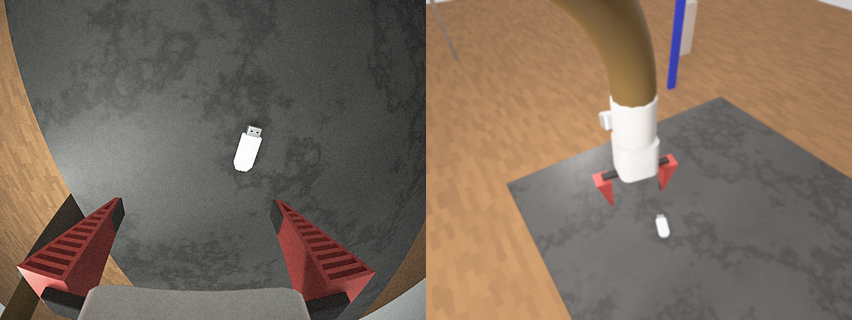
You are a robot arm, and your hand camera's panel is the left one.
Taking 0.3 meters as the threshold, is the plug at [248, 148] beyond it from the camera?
No.
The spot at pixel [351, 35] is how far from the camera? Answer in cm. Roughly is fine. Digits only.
18
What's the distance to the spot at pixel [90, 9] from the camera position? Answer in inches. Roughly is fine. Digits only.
6
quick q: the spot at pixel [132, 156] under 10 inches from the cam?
Yes.
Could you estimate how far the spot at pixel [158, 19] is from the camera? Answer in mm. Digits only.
161
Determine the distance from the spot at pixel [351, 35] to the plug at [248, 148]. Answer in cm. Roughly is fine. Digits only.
17
